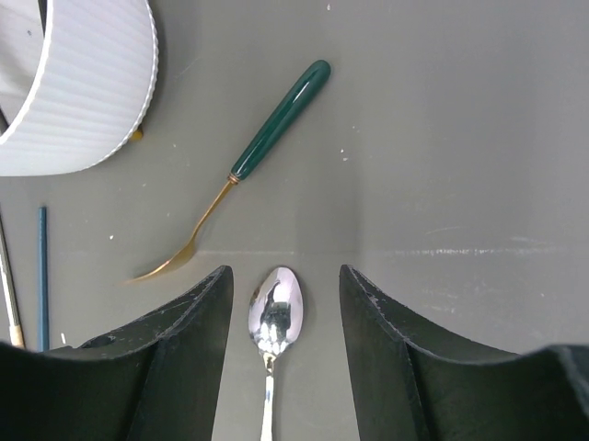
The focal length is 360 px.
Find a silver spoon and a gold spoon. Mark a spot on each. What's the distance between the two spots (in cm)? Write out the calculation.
Silver spoon: pixel (277, 302), depth ≈ 22.4 cm
Gold spoon: pixel (301, 94), depth ≈ 20.5 cm
Difference in the image plane ≈ 12.4 cm
Depth difference = 22.4 − 20.5 = 1.9 cm
Distance = √(difference in the image plane² + depth difference²) = √(12.4² + 1.9²) = 12.5 cm
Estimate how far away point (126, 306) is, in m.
0.253
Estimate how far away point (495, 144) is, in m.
0.195
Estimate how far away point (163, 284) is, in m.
0.245
